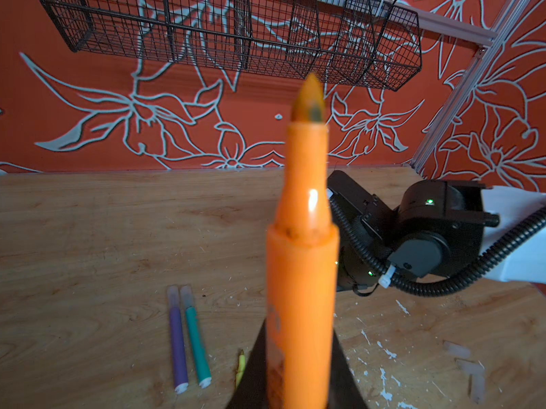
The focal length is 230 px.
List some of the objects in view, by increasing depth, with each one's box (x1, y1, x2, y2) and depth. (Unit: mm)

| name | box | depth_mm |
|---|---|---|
| purple marker | [167, 286, 188, 394] | 294 |
| teal marker | [180, 286, 212, 388] | 299 |

